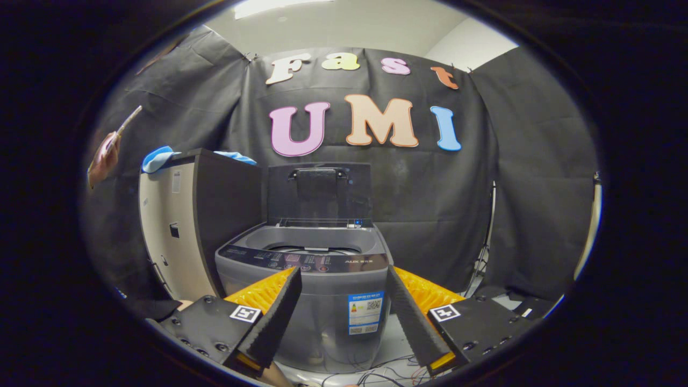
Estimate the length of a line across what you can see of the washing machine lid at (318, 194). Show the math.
Real span ≈ 39.8 cm
Endpoints: (267, 194), (371, 194)
Span in the image = 371 - 267 = 104 px
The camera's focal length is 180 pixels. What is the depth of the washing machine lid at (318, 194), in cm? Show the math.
Depth = focal length * real span / span in the image = 180 * 39.8 / 104 = 68.9 cm
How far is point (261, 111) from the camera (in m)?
0.770
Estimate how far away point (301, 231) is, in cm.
57.4
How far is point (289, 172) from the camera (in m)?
0.635
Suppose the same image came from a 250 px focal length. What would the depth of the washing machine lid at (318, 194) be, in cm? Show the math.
Depth = focal length * real span / span in the image = 250 * 39.8 / 104 = 95.7 cm
